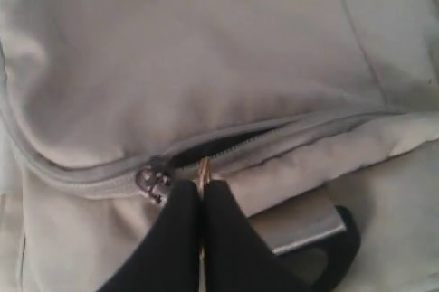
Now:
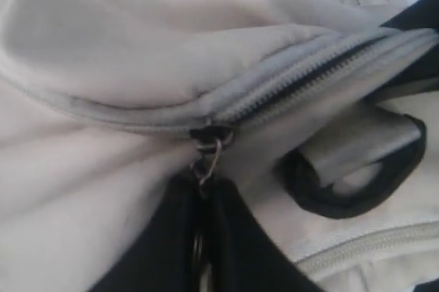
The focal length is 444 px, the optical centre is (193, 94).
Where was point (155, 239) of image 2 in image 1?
on the gripper
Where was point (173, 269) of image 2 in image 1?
on the gripper
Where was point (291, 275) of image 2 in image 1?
on the gripper
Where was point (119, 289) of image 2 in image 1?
on the gripper
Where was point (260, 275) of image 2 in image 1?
on the gripper
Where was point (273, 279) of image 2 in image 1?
on the gripper
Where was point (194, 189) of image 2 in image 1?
on the gripper
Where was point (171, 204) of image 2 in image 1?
on the gripper
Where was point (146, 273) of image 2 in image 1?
on the gripper
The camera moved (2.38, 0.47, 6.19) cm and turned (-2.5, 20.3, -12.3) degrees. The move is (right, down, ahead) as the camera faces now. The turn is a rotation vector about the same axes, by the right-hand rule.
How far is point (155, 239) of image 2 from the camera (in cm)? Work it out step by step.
Same point in image 1: it moves with the camera, so can't triangulate
Depth ≈ 8.6 cm
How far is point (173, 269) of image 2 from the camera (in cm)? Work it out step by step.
Same point in image 1: it moves with the camera, so can't triangulate
Depth ≈ 7.6 cm
